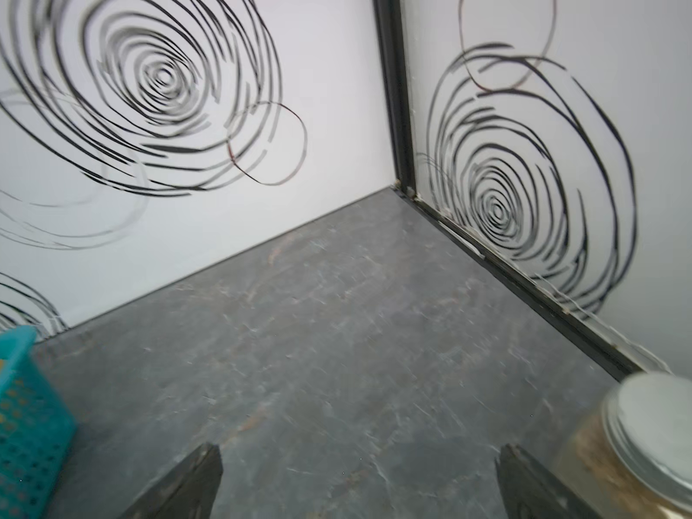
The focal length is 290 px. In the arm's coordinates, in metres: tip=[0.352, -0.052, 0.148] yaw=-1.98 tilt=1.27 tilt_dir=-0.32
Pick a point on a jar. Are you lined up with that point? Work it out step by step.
Jar: at (681, 444)
Spot straight below the gripper: (417, 504)
Gap right in the picture ≈ 0.110 m
Gap up in the picture ≈ 0.000 m
Picture right, in the arm's axes = (cos(yaw), sin(yaw)) = (cos(-1.98), sin(-1.98)) = (-0.398, -0.917)
Picture up, in the arm's axes = (-sin(yaw), cos(yaw)) = (0.917, -0.398)
Move = gap right × picture right + gap up × picture up = 0.110 × (-0.398, -0.917) + 0.000 × (0.917, -0.398) = (-0.044, -0.101) m
Target = tip + move = (0.352, -0.052) + (-0.044, -0.101) = (0.308, -0.153) m
Distance to move = √((-0.044)² + (-0.101)²) = 0.110 m
Lined up (within 0.02 m)? 0.110 ≥ 0.02, so no
